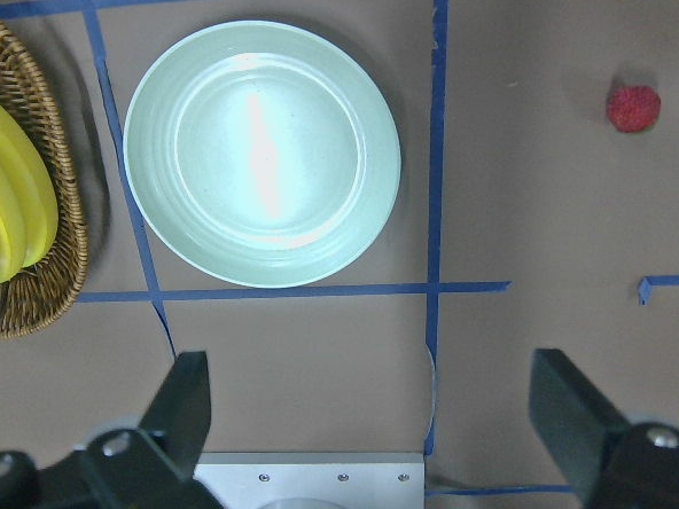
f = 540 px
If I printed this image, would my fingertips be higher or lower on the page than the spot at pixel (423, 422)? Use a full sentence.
In the image, the fingertips appear higher than the spot at pixel (423, 422).
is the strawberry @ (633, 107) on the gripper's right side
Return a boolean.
True
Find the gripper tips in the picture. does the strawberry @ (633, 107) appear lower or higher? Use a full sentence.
In the picture, the strawberry @ (633, 107) appears higher than the gripper tips.
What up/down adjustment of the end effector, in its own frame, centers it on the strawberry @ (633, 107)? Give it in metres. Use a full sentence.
The gripper-frame vertical offset from the gripper line to the strawberry @ (633, 107) comes out to 0.079 m up.
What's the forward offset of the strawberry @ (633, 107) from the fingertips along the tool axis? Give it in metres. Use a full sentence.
Projected onto the approach axis, the distance from the fingertips to the strawberry @ (633, 107) comes to 0.214 m.
